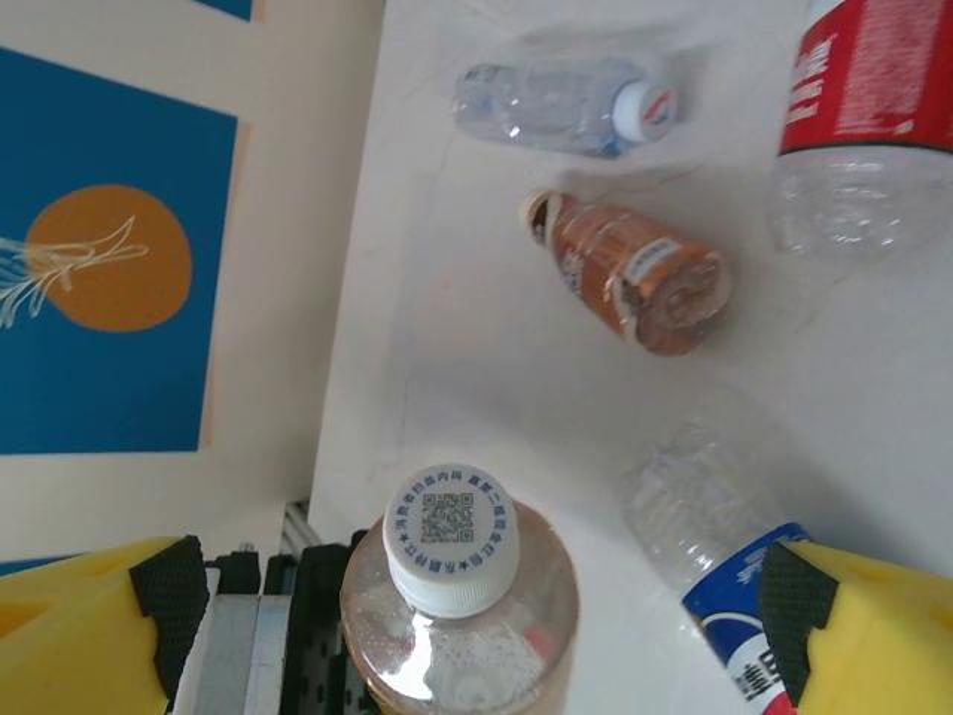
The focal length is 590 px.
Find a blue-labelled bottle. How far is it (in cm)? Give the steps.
Pixel: (590, 107)
Edge pixels: (564, 60), (564, 151)
Span in the image = 151 - 60 = 91 px
Real span ~ 5.4 cm
Distance = focal length * real span / span in the image = 590 * 5.4 / 91 = 35.0 cm
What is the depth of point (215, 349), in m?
0.717
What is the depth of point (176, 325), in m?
0.688
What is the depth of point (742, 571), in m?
0.234
